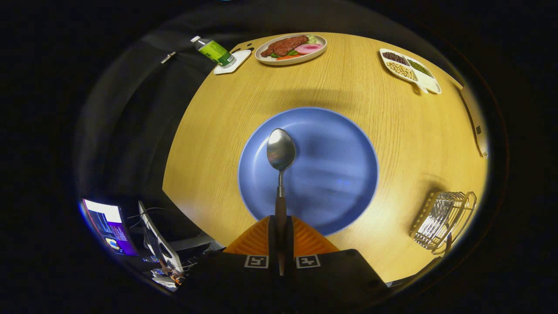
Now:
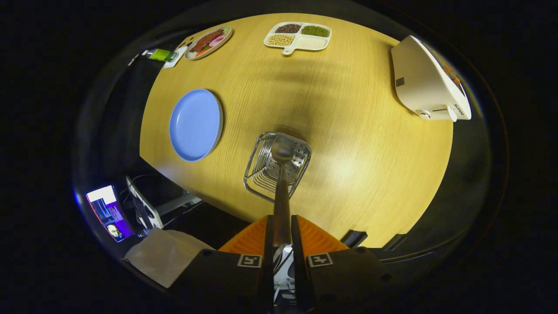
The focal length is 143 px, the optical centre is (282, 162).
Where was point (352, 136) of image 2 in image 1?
[462, 189]
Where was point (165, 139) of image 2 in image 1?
[215, 182]
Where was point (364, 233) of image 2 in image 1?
out of view
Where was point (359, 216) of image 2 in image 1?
out of view
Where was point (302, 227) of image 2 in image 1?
on the gripper
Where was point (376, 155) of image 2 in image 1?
out of view
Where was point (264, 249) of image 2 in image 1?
on the gripper
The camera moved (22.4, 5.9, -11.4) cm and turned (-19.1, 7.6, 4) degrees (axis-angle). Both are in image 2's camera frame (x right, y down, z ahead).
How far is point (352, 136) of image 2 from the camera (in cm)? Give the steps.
Match in image 1: (462, 189)
Lens distortion: too large to triangulate
Depth ≈ 24.0 cm
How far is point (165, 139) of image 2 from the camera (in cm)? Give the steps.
Match in image 1: (215, 182)
Lens distortion: too large to triangulate
Depth ≈ 35.1 cm
